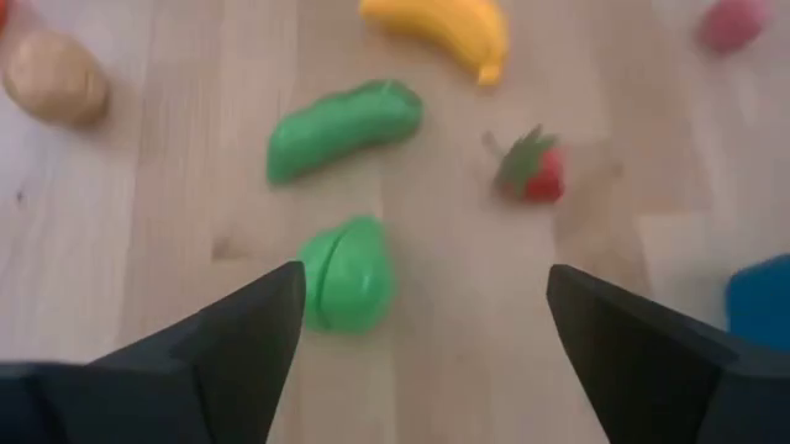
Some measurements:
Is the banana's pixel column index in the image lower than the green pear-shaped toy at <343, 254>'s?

No.

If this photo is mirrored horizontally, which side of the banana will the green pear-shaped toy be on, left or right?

Right.

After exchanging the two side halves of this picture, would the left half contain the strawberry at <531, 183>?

Yes.

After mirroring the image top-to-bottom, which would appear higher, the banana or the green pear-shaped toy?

The green pear-shaped toy.

